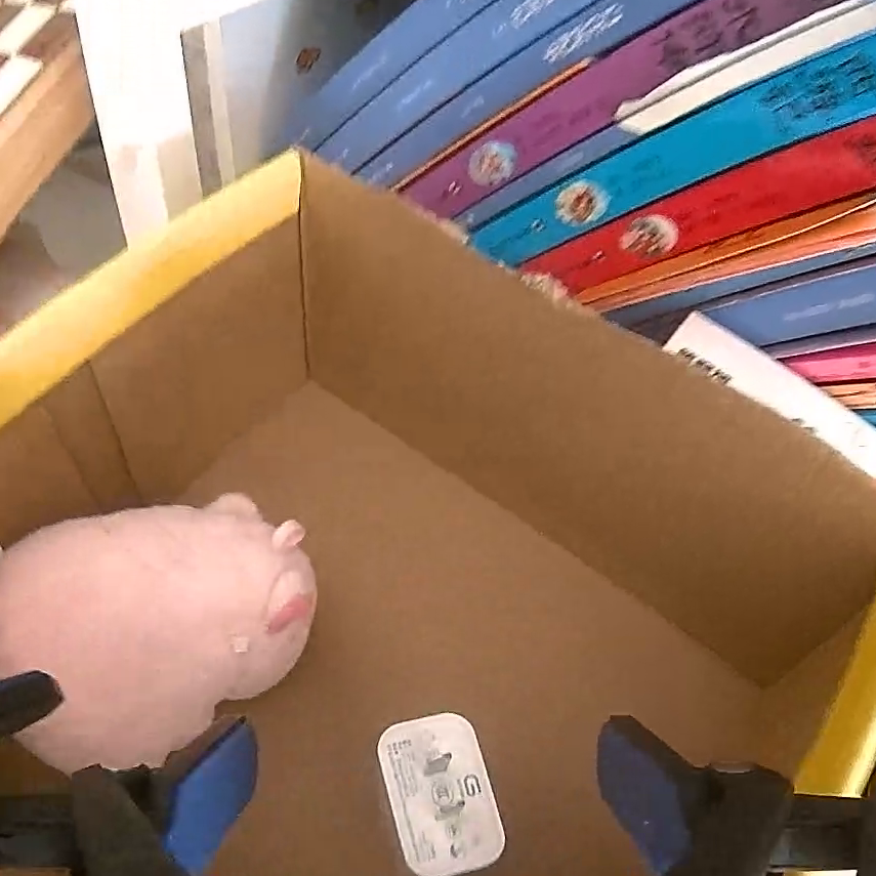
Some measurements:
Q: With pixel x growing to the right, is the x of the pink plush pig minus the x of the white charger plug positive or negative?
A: negative
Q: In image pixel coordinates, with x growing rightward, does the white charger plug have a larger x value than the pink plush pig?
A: yes
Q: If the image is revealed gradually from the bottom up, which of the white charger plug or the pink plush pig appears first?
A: the white charger plug
